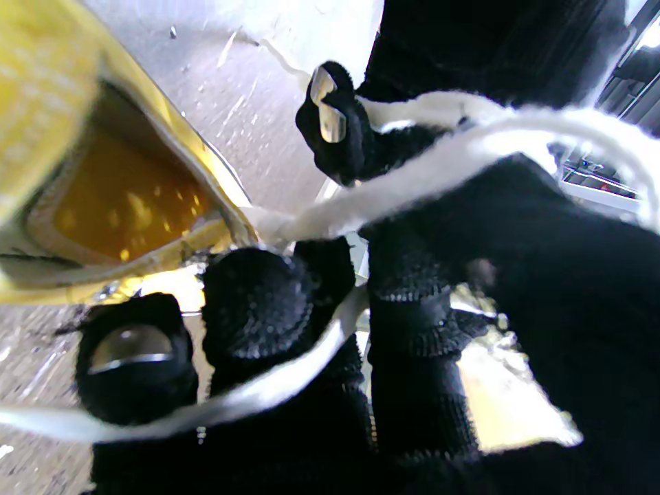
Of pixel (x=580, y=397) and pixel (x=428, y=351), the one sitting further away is pixel (x=428, y=351).
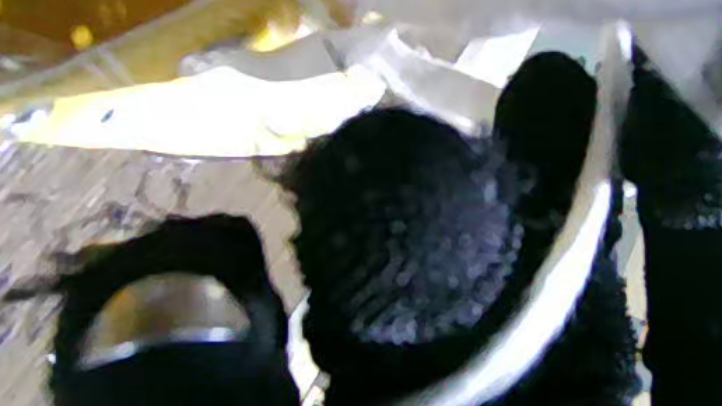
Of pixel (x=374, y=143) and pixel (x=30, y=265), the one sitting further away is pixel (x=30, y=265).
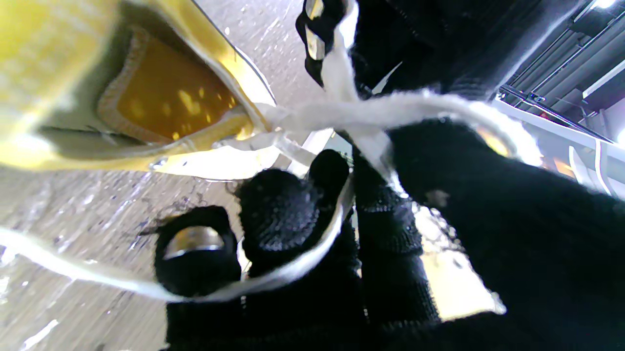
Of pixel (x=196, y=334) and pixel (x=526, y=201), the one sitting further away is pixel (x=196, y=334).
